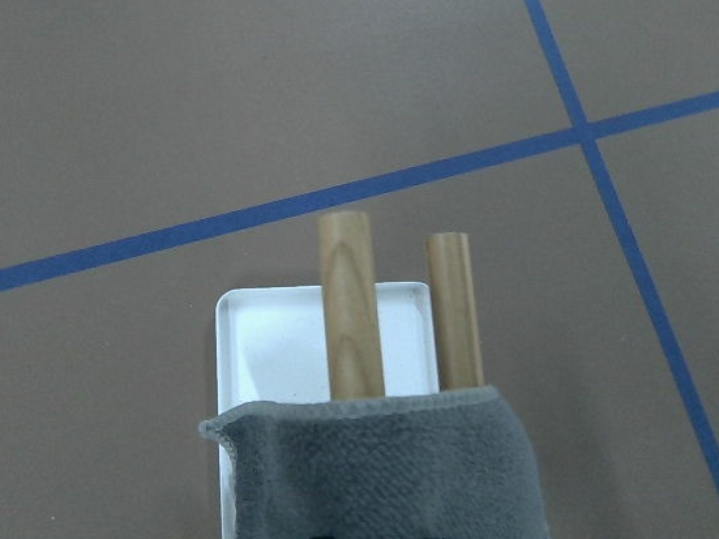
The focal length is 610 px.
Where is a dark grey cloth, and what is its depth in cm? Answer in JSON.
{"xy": [385, 474], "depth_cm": 12.5}
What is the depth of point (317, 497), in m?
0.127
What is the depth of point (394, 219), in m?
0.307
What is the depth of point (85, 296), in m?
0.272
